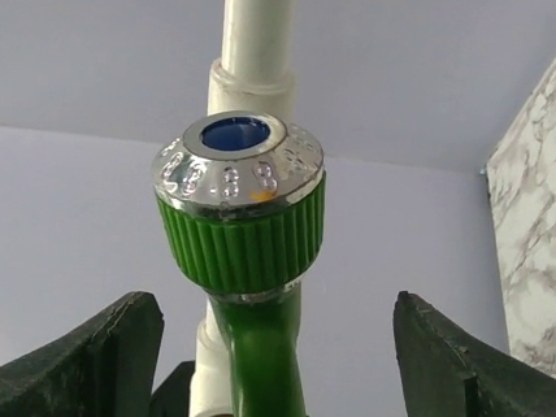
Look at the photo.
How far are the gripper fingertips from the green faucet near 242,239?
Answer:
about 3.8 cm
